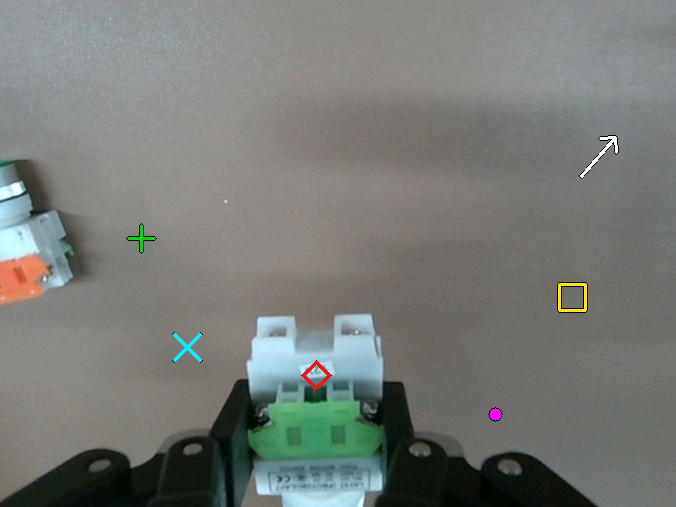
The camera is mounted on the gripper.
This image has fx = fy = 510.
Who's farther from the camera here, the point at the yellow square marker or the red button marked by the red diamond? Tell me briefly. The point at the yellow square marker.
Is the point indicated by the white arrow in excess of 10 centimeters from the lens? Yes.
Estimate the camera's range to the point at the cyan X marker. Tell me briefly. It's about 28.3 centimeters away.
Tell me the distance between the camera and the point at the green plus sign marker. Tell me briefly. It's 26.1 centimeters away.
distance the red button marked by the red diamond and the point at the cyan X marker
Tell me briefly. Estimated: 16.1 centimeters.
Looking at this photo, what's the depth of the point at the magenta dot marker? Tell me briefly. Looks like 31.6 centimeters.
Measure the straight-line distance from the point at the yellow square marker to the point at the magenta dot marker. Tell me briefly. Straight line: 8.8 centimeters.
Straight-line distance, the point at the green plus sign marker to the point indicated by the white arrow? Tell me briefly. I'd say 25.7 centimeters.
